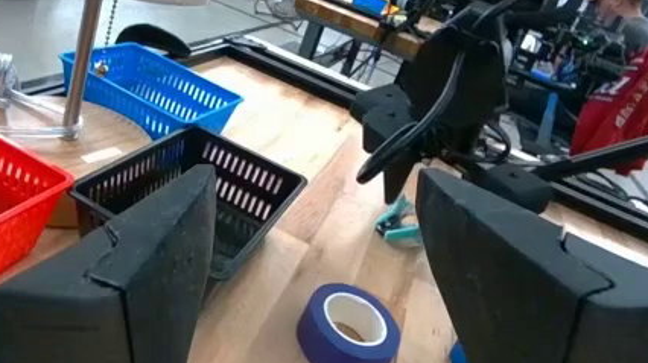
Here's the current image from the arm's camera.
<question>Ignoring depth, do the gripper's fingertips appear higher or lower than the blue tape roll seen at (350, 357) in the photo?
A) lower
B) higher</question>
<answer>B)</answer>
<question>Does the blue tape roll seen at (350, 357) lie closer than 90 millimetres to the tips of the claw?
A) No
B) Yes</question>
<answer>A)</answer>
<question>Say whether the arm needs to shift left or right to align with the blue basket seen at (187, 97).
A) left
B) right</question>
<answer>A)</answer>
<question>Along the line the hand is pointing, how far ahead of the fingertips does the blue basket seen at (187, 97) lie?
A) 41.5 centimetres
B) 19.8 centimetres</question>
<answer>A)</answer>
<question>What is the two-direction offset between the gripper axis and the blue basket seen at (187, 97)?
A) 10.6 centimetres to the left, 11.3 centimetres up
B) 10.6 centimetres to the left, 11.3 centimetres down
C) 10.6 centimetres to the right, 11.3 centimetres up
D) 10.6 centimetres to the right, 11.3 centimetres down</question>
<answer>B)</answer>
